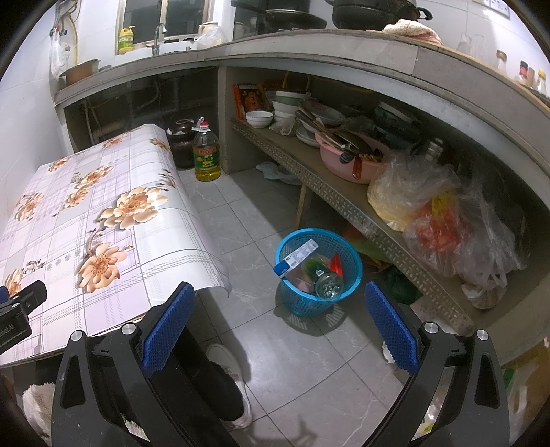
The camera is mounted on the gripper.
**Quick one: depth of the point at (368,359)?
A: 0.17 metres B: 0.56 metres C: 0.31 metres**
B

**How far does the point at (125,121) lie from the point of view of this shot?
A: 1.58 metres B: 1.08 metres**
B

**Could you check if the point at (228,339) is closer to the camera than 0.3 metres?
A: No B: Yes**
A

